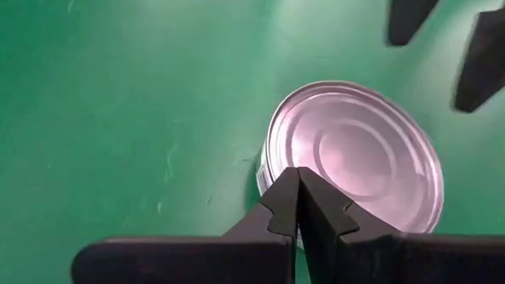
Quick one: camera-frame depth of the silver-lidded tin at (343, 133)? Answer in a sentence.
The silver-lidded tin at (343, 133) lies at roughly 12.2cm from the camera.
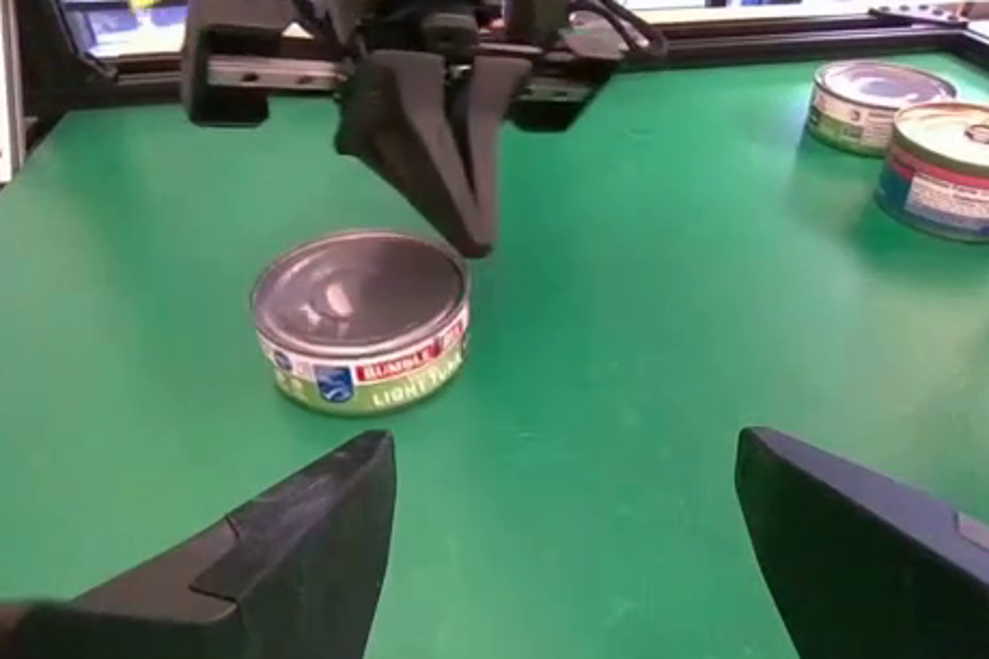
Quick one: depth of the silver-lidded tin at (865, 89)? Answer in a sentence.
The silver-lidded tin at (865, 89) lies at roughly 44.5cm from the camera.
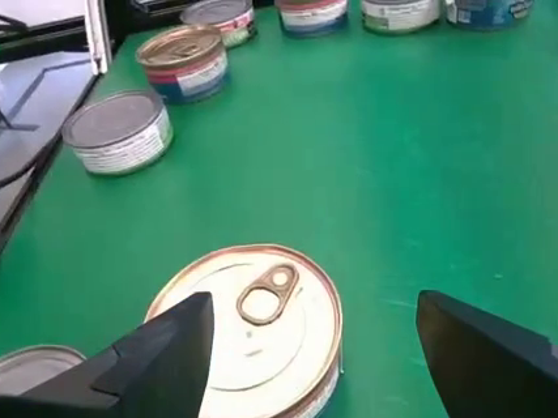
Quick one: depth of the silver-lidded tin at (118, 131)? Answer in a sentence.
The silver-lidded tin at (118, 131) lies at roughly 33.9cm from the camera.
